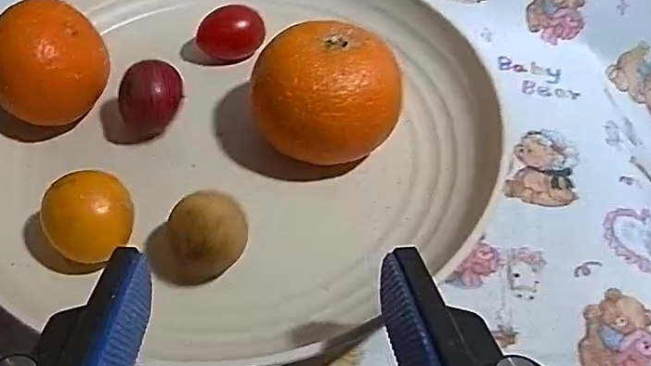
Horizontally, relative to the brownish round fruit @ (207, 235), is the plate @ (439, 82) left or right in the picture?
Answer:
right
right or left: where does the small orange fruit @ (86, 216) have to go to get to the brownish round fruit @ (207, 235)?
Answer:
right
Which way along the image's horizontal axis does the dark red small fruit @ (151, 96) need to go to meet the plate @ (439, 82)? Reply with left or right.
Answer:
right
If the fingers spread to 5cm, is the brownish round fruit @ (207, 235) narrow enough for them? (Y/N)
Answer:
Y
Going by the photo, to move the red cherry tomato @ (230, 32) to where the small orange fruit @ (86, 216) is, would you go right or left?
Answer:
left
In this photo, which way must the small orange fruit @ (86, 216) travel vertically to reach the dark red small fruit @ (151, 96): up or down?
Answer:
up
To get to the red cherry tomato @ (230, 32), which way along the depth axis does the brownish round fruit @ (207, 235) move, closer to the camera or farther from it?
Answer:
farther
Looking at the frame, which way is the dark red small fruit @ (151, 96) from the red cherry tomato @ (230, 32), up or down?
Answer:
down
